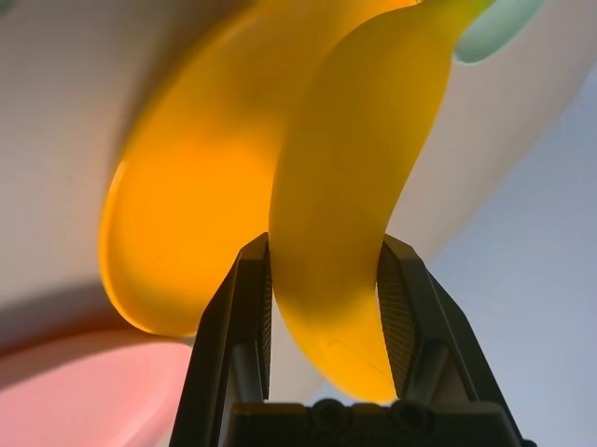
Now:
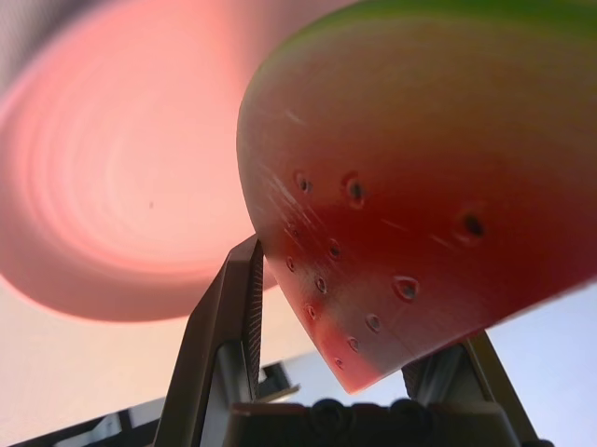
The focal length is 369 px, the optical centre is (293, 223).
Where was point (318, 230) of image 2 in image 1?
moved
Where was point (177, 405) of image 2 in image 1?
on the gripper
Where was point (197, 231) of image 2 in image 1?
out of view
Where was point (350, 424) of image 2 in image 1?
on the gripper
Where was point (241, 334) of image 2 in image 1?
on the gripper
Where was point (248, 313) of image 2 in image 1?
on the gripper
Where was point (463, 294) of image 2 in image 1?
on the gripper
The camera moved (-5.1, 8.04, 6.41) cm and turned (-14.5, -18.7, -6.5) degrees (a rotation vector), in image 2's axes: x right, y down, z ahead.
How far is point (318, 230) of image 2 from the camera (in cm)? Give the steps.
In image 1: it moved, so can't triangulate
Depth by eye ≈ 8.8 cm
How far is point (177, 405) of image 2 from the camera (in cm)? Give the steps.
In image 1: it moves with the camera, so can't triangulate
Depth by eye ≈ 6.9 cm
